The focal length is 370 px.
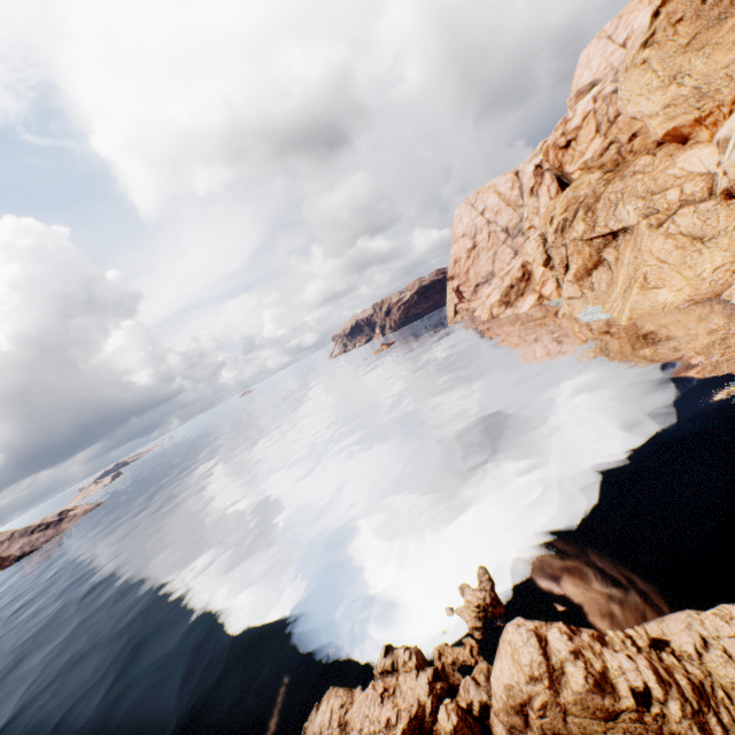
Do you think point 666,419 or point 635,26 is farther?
point 635,26

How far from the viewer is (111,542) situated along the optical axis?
6084 centimetres

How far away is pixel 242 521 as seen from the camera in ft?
128

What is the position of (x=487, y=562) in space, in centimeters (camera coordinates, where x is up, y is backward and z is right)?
(-928, -1752, 572)

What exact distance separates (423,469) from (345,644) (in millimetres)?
14362

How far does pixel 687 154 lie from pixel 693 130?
2206 mm

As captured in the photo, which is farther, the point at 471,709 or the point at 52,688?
the point at 52,688

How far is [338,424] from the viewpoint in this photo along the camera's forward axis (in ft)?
189

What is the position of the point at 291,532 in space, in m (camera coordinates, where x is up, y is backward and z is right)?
(-13.89, -30.97, -6.44)

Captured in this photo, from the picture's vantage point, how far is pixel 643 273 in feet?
120

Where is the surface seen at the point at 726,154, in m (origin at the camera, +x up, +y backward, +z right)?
(16.86, -29.08, 28.40)

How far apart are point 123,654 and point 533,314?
207ft

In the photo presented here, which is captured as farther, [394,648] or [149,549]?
[149,549]

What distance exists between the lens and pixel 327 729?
44.1 feet

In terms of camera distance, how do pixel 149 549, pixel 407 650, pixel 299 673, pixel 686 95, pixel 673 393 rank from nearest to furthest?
pixel 407 650 < pixel 299 673 < pixel 673 393 < pixel 686 95 < pixel 149 549

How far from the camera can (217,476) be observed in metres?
67.5

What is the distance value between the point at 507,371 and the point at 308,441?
104ft

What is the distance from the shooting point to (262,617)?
22250 millimetres

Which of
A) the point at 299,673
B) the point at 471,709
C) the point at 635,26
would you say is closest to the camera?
the point at 471,709

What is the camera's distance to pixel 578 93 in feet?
242

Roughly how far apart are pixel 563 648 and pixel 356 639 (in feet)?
34.4

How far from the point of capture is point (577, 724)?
9.44 meters

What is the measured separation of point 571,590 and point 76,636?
4226 centimetres
